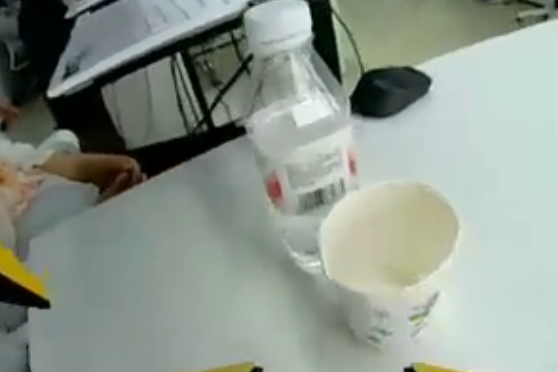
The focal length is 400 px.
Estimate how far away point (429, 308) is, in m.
0.197
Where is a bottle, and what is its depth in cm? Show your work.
Location: (298, 120)
Opposite edges: (255, 147), (350, 118)
Size in pixels = √((350 − 255)² + (147 − 118)²) = 99 px
Real size ≈ 5.1 cm
Depth = focal length × real size ÷ size in pixels = 400 × 5.1 ÷ 99 = 20.6 cm
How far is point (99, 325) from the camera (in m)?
0.257
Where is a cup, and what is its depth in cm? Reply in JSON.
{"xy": [388, 241], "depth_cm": 22.4}
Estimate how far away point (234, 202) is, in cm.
34.5
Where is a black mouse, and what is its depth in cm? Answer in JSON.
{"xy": [388, 90], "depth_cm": 40.5}
